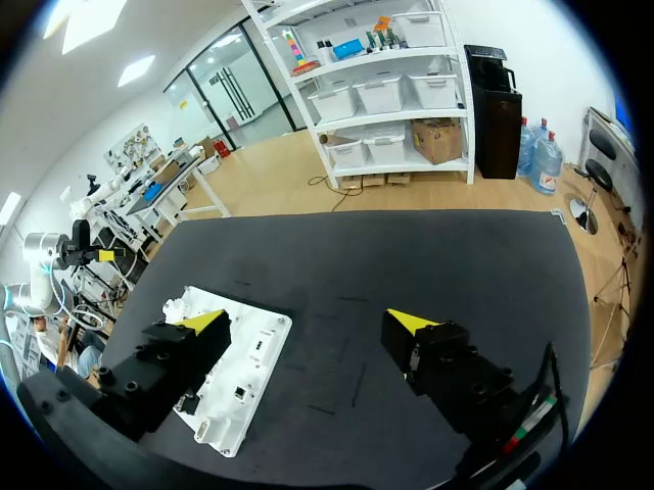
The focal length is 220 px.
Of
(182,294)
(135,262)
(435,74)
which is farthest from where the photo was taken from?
(135,262)

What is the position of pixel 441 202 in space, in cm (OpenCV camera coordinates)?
(80.6, -23.5, 120.2)

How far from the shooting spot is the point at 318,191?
1774mm

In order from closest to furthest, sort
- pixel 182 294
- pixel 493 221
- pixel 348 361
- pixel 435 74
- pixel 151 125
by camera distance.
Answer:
pixel 348 361 → pixel 493 221 → pixel 182 294 → pixel 435 74 → pixel 151 125

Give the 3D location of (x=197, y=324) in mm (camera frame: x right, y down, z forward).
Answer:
(-53, 38, 81)

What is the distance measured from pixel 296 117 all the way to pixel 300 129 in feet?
0.666

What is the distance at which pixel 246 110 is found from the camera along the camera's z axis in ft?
9.654

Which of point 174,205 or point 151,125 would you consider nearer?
point 174,205

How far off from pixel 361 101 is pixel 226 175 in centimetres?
232.7

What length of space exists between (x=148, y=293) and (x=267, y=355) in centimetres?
53.4

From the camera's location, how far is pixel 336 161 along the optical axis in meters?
1.590

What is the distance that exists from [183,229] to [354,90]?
1350mm

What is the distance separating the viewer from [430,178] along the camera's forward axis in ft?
4.535

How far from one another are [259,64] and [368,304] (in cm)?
342.3

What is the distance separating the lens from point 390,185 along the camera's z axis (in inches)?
58.95

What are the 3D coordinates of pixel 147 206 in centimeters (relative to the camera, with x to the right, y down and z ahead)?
(-143.4, -27.9, 142.3)

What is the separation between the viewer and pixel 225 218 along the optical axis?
606 mm

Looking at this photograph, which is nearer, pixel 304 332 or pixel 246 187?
pixel 304 332

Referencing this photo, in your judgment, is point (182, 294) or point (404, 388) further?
point (182, 294)

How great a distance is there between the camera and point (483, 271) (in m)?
0.230

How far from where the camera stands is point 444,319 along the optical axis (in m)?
0.219

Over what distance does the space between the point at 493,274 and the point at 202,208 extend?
2.599 metres

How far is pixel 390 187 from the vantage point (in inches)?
58.47
